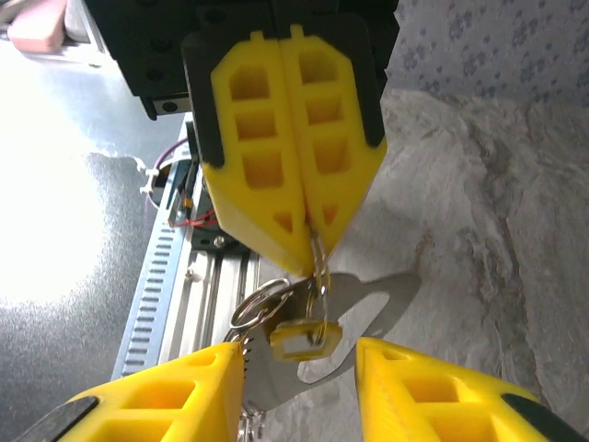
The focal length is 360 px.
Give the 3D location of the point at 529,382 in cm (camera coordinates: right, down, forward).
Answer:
(24.3, 16.8, 37.0)

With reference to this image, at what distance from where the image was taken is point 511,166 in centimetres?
55.7

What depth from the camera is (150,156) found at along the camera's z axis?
497 mm

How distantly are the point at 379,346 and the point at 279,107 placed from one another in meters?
0.066

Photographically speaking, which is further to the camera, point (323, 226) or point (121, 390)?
point (323, 226)

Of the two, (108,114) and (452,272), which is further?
(108,114)

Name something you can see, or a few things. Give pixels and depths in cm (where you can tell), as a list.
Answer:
- yellow-headed key [304, 337]: 10.9 cm
- keyring [319, 269]

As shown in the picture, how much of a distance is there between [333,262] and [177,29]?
34.7 cm

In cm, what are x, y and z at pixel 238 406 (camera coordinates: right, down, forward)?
(-1.4, 4.6, 8.9)

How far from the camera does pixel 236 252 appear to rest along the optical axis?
0.425 metres

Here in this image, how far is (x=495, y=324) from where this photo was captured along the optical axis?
404mm

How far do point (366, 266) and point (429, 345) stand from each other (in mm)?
109

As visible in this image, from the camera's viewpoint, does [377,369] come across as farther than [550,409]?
No

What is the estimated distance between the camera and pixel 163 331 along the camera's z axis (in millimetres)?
367

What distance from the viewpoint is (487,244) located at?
46.7 centimetres

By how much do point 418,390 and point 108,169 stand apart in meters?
0.499

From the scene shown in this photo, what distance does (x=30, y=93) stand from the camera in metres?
0.546

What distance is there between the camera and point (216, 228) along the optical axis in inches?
16.89
